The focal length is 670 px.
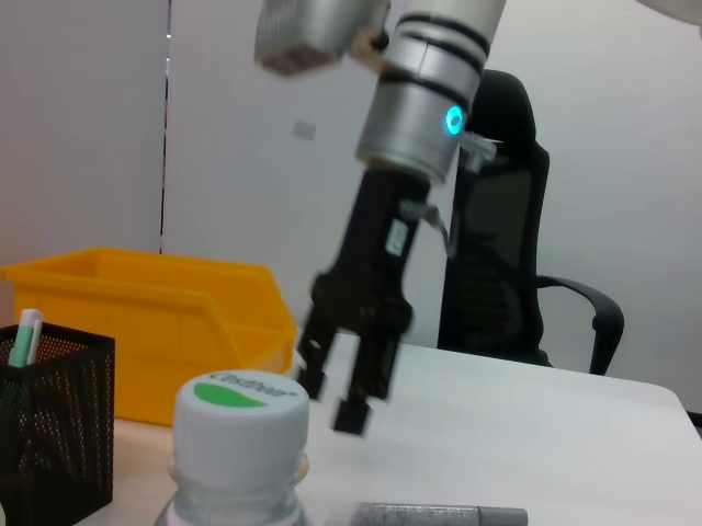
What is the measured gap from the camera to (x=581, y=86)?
91.56 inches

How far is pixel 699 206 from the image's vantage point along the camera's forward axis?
2357 millimetres

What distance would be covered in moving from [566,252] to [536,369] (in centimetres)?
177.9

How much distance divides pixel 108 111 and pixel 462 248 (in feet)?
4.202

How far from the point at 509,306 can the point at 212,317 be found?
1.463m

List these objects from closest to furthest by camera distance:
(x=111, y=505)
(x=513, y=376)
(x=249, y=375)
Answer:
(x=249, y=375)
(x=111, y=505)
(x=513, y=376)

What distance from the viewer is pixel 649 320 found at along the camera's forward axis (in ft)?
8.072

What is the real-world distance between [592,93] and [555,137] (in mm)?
186

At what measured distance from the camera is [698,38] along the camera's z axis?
2.254 meters

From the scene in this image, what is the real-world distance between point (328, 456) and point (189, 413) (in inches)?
15.19

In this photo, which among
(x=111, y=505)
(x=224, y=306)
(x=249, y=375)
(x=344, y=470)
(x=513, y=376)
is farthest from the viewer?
(x=513, y=376)

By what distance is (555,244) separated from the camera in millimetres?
2450

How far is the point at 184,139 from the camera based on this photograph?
0.908m

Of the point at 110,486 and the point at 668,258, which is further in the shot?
the point at 668,258

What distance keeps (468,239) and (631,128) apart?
87.9cm

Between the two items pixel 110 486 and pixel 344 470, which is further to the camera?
pixel 344 470

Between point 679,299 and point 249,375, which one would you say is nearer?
point 249,375

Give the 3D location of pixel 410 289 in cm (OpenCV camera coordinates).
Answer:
(9.0, 3.2, 88.3)

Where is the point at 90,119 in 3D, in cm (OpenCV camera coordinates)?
(-27.5, -15.9, 73.4)

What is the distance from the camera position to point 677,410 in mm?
689

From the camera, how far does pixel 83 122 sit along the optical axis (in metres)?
0.720

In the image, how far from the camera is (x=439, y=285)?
2.869ft

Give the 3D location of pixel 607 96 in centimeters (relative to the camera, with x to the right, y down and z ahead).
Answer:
(90.9, -58.3, 232.1)
